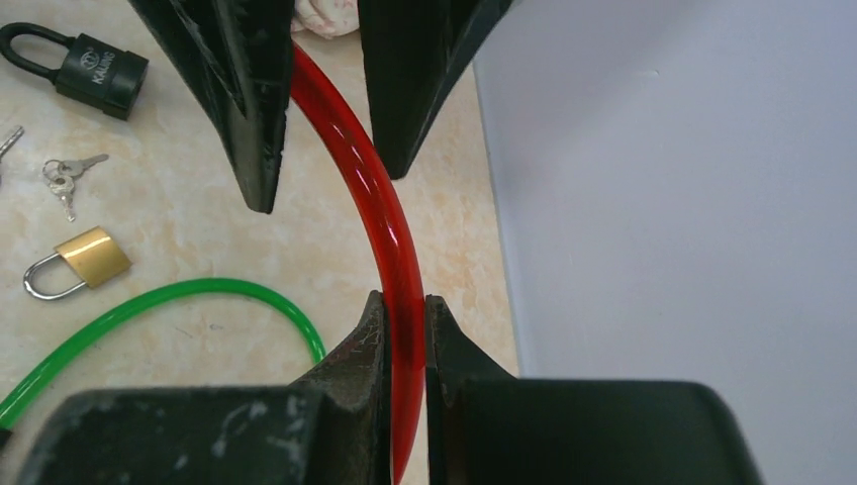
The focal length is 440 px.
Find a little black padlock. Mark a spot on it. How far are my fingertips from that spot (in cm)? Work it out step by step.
Where the fingertips would meet: at (417, 306), depth: about 14.9 cm
Little black padlock: at (99, 76), depth: about 33.8 cm
Forward = object depth - fingertip depth = 33.8 - 14.9 = 18.9 cm
Right of the fingertips: about -25.4 cm
Down from the fingertips: about -15.3 cm
Distance = sqrt(forward^2 + right^2 + down^2) = sqrt(18.9^2 + (-25.4)^2 + (-15.3)^2) = 35.2 cm
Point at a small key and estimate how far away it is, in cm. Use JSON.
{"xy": [61, 186], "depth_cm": 32.2}
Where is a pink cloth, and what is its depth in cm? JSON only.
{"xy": [341, 22], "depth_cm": 50.9}
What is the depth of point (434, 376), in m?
0.082
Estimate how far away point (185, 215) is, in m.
0.374
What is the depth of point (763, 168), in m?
0.447
